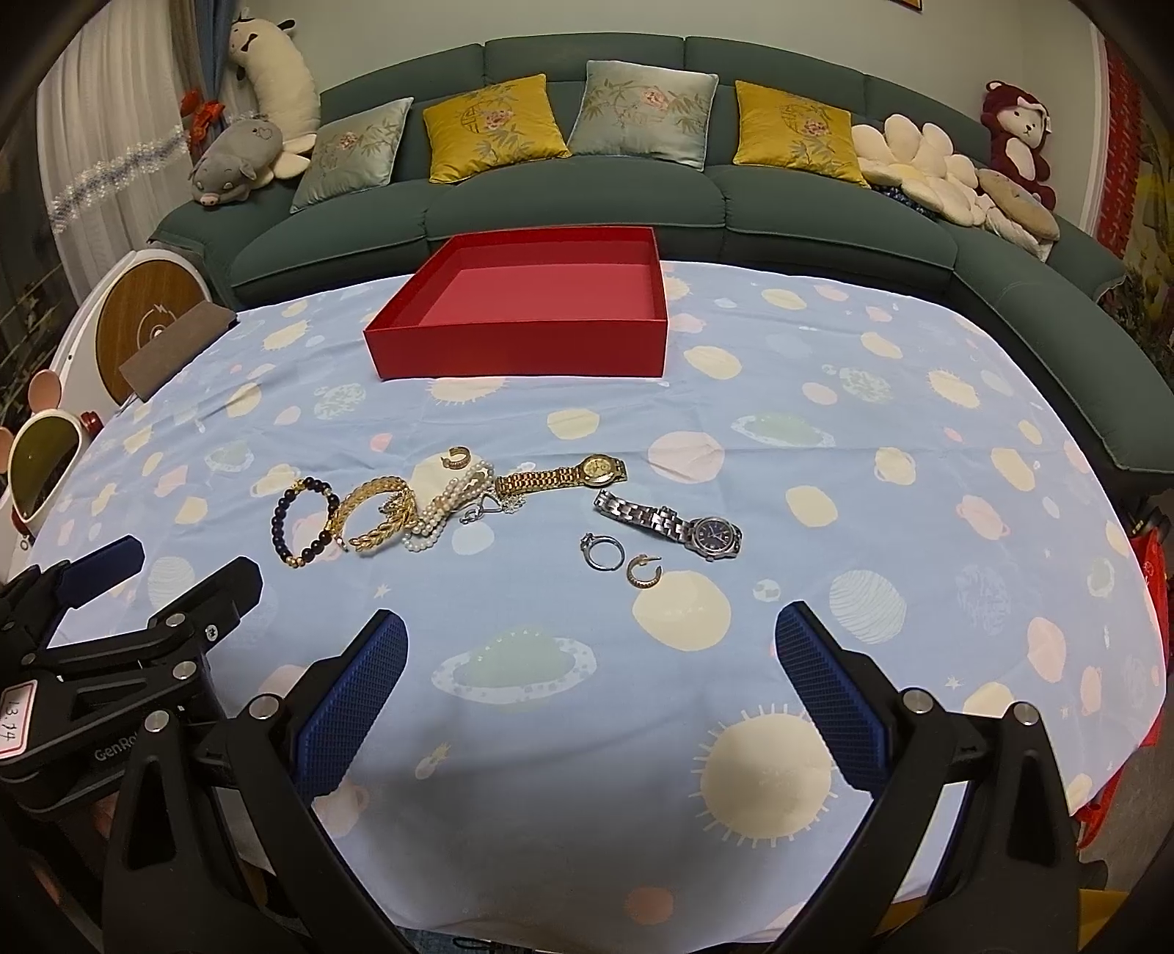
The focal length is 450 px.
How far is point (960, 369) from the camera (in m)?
0.350
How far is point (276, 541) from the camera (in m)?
0.243
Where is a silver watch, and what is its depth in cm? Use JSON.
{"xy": [715, 538], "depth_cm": 23.3}
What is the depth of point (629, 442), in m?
0.289
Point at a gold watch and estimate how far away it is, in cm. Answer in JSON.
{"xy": [596, 472], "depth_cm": 27.0}
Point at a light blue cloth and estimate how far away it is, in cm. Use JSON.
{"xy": [588, 763], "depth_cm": 16.2}
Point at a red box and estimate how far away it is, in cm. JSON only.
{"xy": [560, 299], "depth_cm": 43.3}
